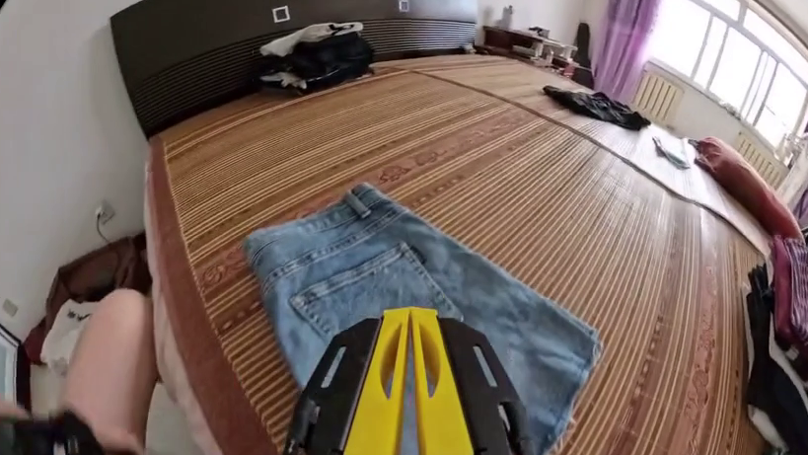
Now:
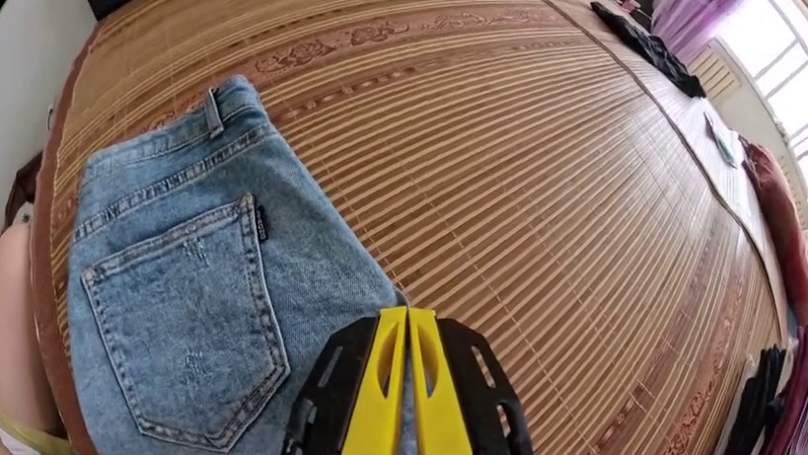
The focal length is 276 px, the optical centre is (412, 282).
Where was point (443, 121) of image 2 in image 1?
[488, 203]
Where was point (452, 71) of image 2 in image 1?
[481, 174]
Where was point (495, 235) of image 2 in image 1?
[536, 253]
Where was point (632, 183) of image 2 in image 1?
[605, 213]
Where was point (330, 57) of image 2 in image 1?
[410, 175]
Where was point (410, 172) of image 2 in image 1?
[482, 230]
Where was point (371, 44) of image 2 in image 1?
[429, 164]
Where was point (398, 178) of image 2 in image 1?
[477, 234]
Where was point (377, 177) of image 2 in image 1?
[467, 235]
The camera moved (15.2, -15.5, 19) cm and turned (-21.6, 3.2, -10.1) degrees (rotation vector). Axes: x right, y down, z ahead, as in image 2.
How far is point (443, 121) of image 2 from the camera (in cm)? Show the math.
In image 1: (488, 203)
Lens distortion: too large to triangulate
Estimated depth ~ 32.6 cm
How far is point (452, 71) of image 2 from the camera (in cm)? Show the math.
In image 1: (481, 174)
Lens distortion: too large to triangulate
Estimated depth ~ 35.6 cm
